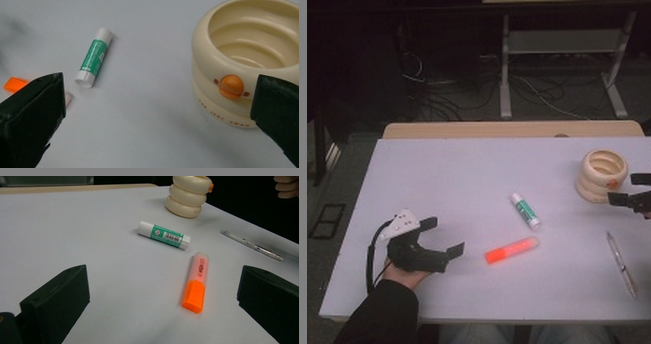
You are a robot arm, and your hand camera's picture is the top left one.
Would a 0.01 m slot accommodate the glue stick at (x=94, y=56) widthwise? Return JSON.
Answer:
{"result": false}
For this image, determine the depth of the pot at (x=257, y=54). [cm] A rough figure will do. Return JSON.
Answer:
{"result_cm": 20}
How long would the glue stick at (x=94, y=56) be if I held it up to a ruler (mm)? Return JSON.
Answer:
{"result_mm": 98}
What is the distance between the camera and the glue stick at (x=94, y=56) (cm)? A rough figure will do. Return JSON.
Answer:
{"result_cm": 28}
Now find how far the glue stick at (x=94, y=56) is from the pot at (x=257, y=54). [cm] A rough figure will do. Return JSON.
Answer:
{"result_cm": 20}
